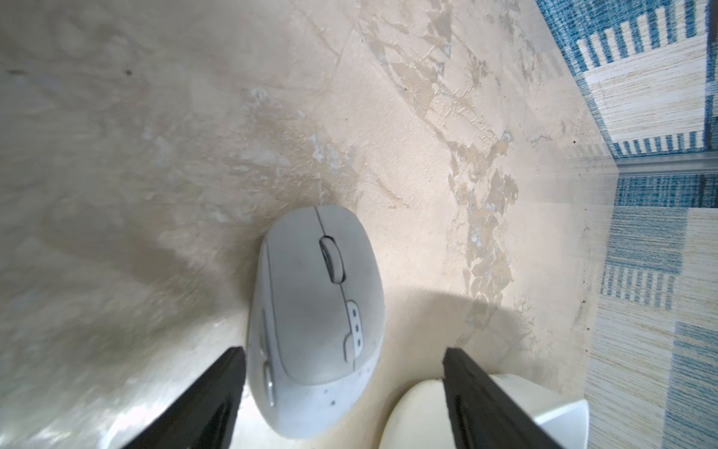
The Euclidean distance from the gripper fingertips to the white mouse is 2cm.
